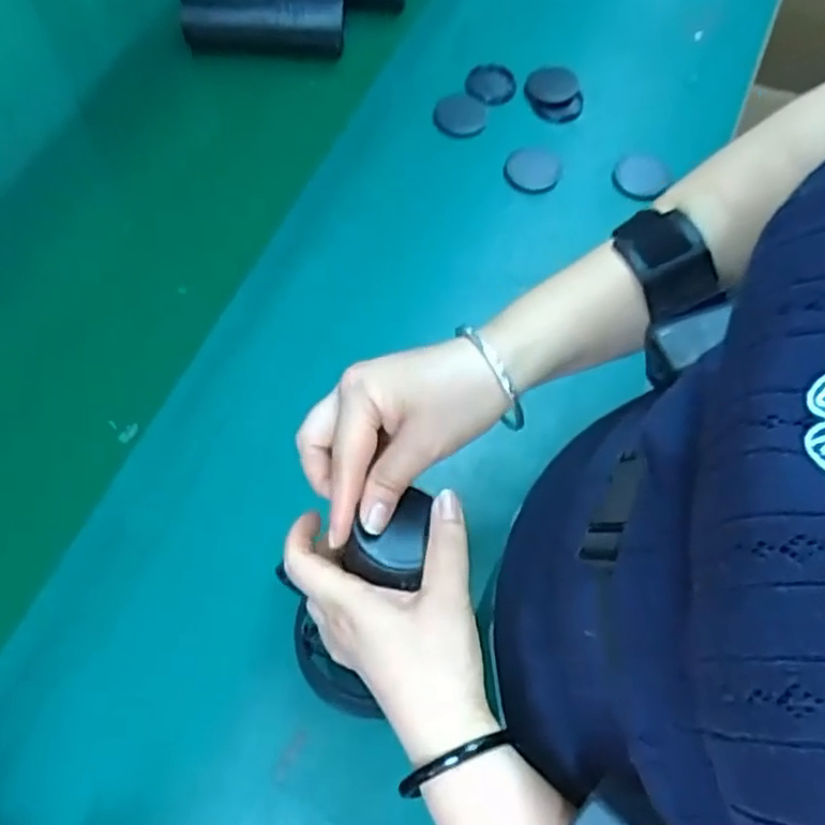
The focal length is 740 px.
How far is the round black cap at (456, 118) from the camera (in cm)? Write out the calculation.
Edges: (432, 115), (486, 115)
True span: about 5.2 cm
Span in the image = 486 - 432 = 54 px
Depth = focal length * true span / span in the image = 740 * 5.2 / 54 = 71.3 cm
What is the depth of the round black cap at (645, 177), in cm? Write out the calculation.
Edges: (612, 178), (671, 178)
True span: about 5.5 cm
Span in the image = 671 - 612 = 59 px
Depth = focal length * true span / span in the image = 740 * 5.5 / 59 = 69.0 cm
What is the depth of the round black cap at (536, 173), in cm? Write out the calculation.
Edges: (503, 170), (561, 170)
True span: about 5.5 cm
Span in the image = 561 - 503 = 58 px
Depth = focal length * true span / span in the image = 740 * 5.5 / 58 = 70.2 cm
